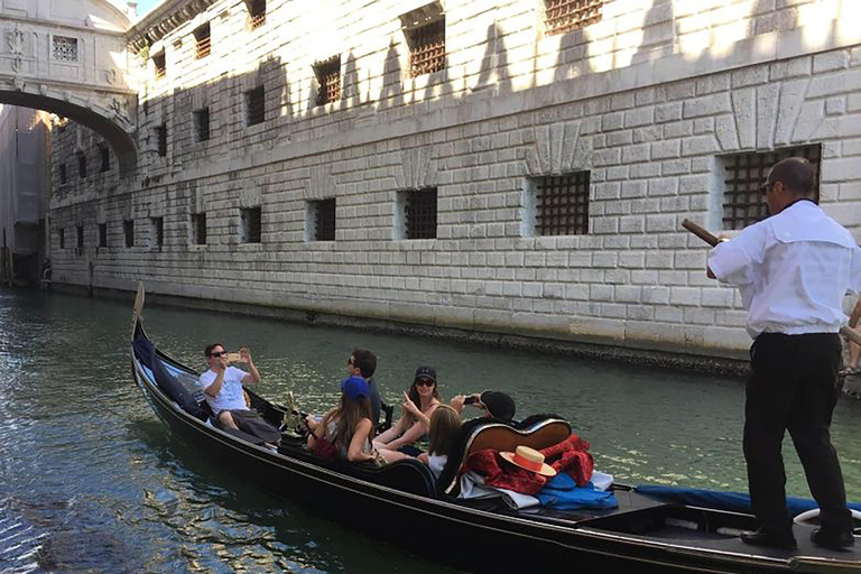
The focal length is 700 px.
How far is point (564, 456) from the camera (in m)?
3.28
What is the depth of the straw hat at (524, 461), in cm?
316.0
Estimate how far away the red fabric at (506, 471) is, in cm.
317.0
